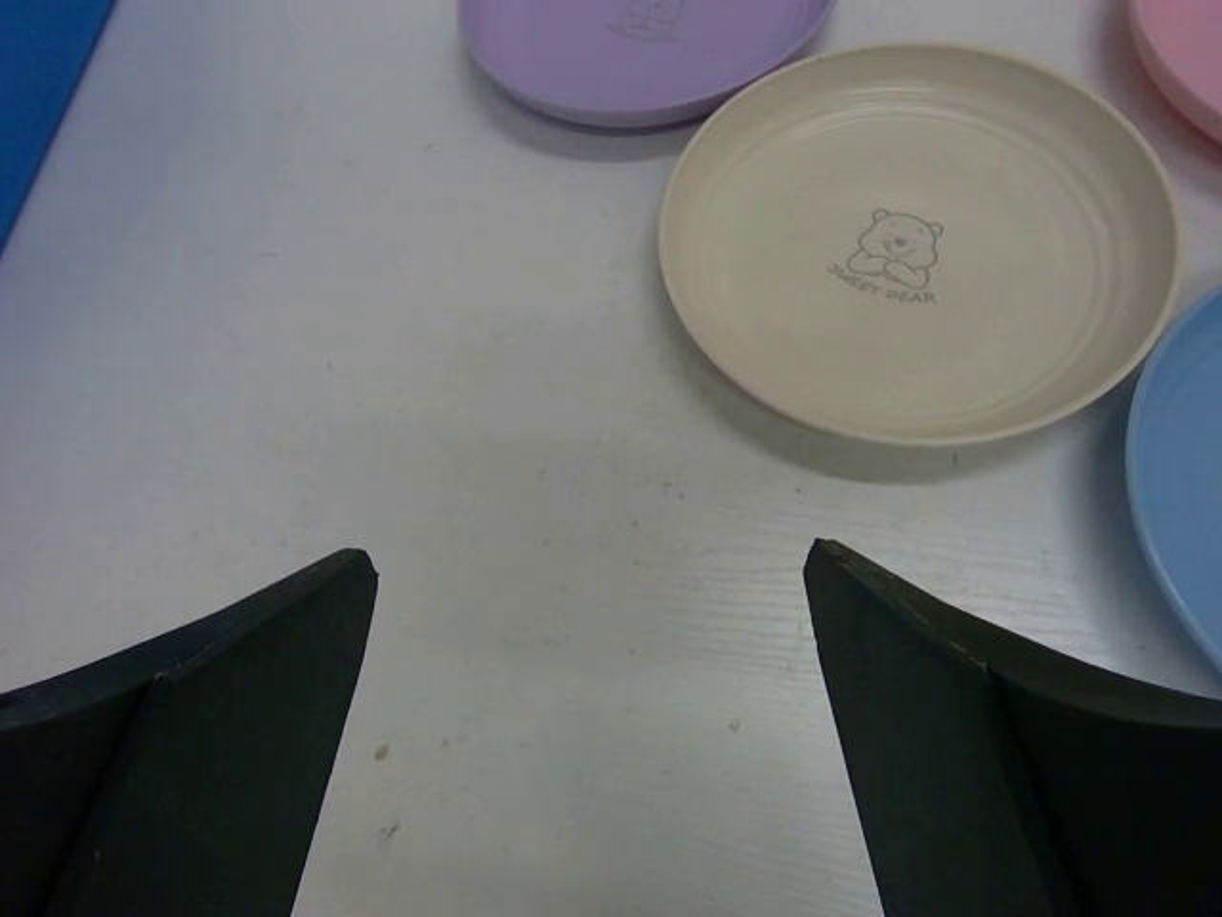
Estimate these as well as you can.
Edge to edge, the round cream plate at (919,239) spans 0.201 metres.
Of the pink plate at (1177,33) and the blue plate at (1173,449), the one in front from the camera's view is the blue plate.
